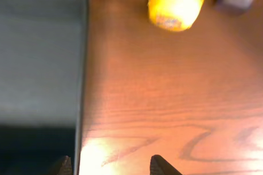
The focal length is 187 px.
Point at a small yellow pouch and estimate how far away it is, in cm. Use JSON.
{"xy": [175, 11], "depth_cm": 20.0}
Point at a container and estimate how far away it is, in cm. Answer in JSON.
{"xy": [1, 63], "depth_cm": 23.6}
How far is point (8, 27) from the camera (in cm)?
23.1
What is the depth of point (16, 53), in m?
0.236
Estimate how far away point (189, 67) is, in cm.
26.4
